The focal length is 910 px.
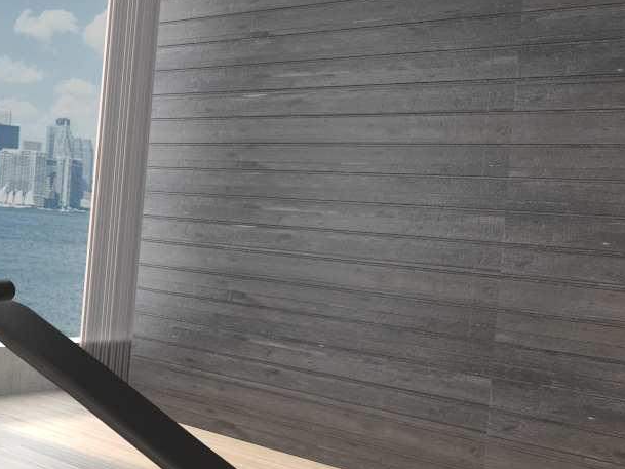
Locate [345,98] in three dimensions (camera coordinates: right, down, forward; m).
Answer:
(0.14, -0.60, 4.00)

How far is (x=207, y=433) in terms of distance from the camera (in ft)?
14.2

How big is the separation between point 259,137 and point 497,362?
1.53 m

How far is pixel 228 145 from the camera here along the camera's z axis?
438 cm

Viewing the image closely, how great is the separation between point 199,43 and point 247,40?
320 millimetres

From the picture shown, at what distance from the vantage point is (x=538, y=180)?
3481 millimetres

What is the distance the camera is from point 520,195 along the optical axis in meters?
3.51

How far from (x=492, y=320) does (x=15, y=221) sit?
30.9m

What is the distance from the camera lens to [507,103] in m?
3.56

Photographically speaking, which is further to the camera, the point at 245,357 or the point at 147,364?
the point at 147,364

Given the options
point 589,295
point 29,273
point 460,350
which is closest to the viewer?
point 589,295

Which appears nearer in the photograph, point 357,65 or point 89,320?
point 357,65

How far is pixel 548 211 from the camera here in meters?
3.45

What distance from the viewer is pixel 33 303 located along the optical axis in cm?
3266

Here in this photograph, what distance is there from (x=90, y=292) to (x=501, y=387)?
2.50 metres

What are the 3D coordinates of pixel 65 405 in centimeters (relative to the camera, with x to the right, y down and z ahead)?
(-127, 88, 461)

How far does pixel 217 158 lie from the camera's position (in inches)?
174

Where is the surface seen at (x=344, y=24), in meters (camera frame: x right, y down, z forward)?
(0.14, -0.92, 4.02)

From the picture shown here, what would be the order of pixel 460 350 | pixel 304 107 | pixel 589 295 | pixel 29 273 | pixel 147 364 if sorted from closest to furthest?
pixel 589 295, pixel 460 350, pixel 304 107, pixel 147 364, pixel 29 273

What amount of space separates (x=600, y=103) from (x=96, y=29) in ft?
105

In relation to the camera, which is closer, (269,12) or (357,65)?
(357,65)

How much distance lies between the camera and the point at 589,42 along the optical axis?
11.1ft

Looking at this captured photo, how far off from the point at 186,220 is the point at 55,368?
1.94 metres
